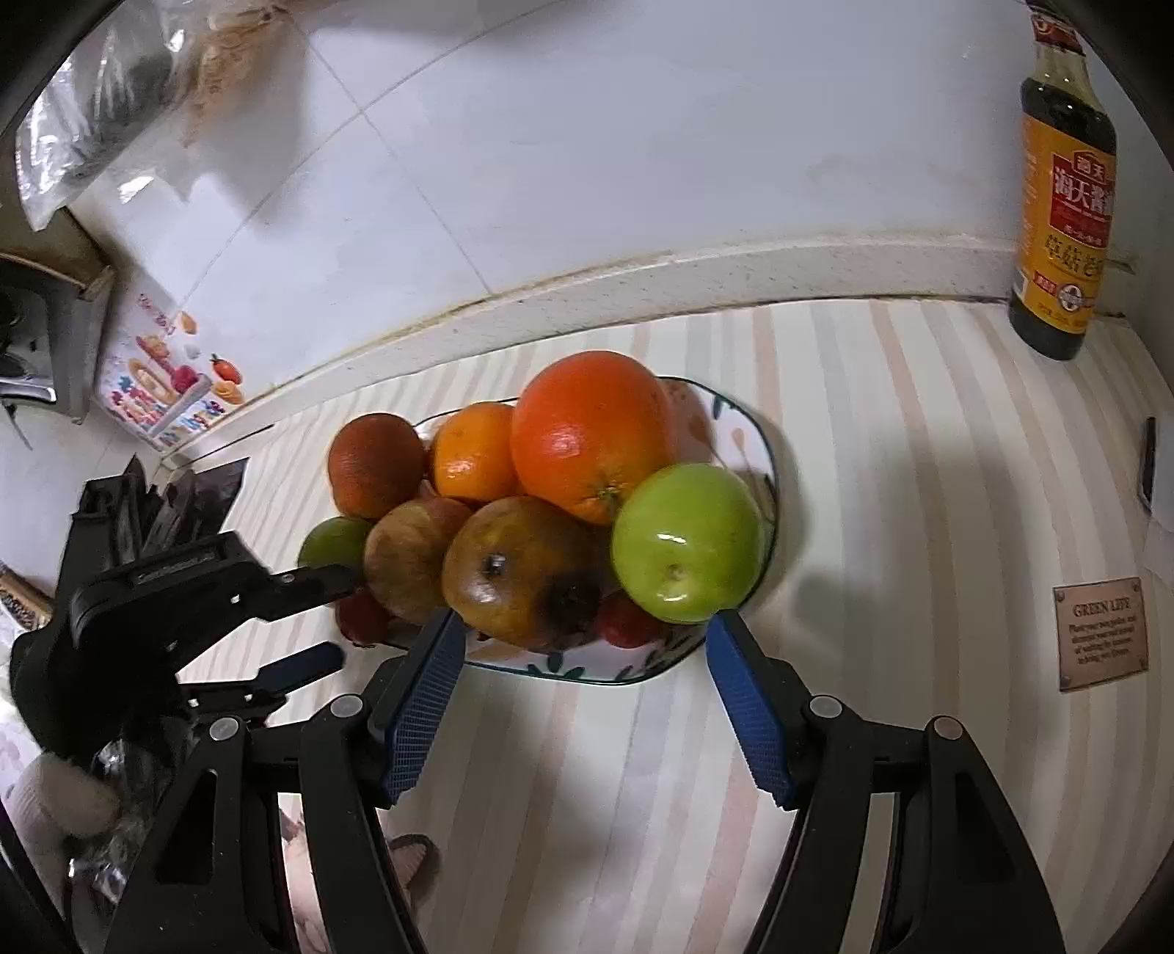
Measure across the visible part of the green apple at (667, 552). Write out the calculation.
Physical size ≈ 5.3 cm
Endpoints: (616, 577), (759, 510)
Size in pixels = √((759 − 616)² + (577 − 510)²) = 158 px
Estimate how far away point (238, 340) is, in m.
0.41
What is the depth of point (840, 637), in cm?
15.8
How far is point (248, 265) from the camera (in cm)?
30.7
